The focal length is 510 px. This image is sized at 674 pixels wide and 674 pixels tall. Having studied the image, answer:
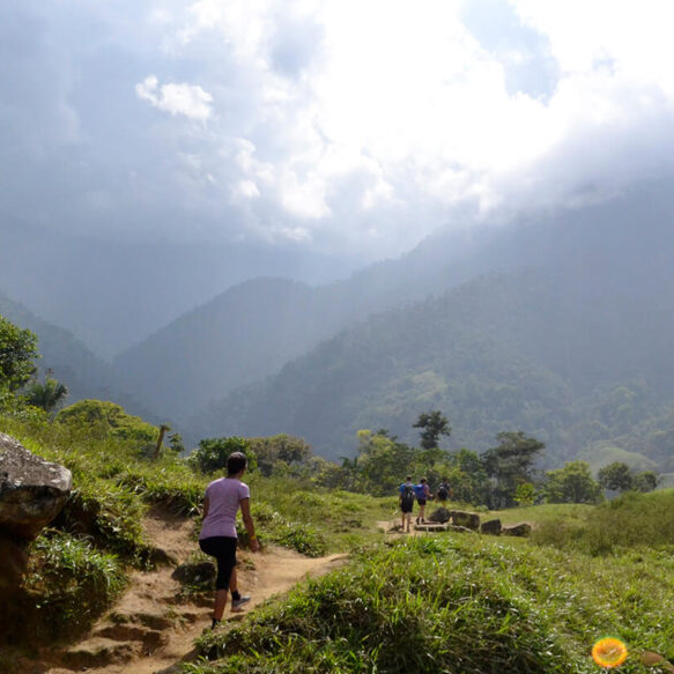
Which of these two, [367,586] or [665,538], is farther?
[665,538]

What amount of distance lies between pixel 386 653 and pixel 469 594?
1.37 m

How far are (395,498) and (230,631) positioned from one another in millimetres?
22054

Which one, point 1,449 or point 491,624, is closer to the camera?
point 491,624

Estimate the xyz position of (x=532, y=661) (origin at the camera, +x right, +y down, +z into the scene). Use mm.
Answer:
(2027, 3329, 5325)

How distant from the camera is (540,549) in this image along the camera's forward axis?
11.6 m

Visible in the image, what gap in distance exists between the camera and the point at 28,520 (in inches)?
244

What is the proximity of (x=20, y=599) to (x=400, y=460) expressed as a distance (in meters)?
60.6

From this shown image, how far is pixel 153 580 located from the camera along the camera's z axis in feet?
24.7

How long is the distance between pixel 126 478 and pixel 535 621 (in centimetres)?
722

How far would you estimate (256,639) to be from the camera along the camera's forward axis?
5.42 m

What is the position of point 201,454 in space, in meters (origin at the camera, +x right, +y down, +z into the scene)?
(-8.00, 7.01, 31.58)

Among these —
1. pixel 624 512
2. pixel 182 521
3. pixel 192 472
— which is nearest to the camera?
pixel 182 521

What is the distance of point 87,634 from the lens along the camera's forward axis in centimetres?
626

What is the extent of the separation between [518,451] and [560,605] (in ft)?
256

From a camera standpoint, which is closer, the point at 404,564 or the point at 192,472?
the point at 404,564

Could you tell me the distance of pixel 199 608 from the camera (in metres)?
7.22

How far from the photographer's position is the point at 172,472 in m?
11.3

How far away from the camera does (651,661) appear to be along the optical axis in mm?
6426

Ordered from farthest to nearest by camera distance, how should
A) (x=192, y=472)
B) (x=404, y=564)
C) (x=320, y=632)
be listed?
(x=192, y=472) → (x=404, y=564) → (x=320, y=632)

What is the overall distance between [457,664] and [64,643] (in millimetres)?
4288

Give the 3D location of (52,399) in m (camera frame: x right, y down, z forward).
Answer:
(-31.80, 6.88, 59.95)

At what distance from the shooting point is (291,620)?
555 cm
